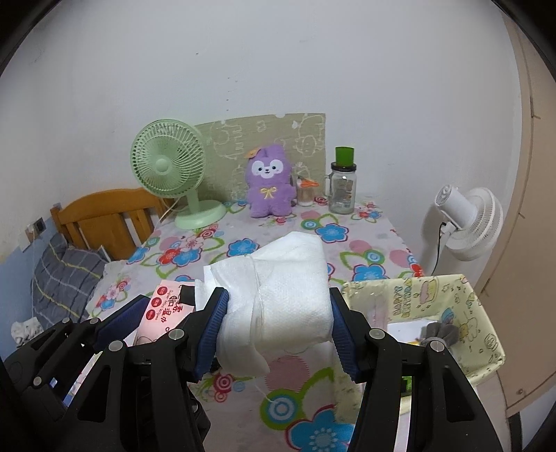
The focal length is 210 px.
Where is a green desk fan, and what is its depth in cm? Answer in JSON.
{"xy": [169, 160], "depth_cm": 44.2}
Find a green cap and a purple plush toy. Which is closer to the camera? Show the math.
Green cap: pixel (344, 154), depth ~ 51.4 cm
Purple plush toy: pixel (271, 193), depth ~ 58.4 cm
Depths: 51.4 < 58.4
Answer: green cap
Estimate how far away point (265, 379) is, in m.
0.237
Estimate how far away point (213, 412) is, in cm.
19.5
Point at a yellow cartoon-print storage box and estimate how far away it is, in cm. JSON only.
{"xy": [447, 298], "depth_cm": 23.4}
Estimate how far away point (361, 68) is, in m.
0.471
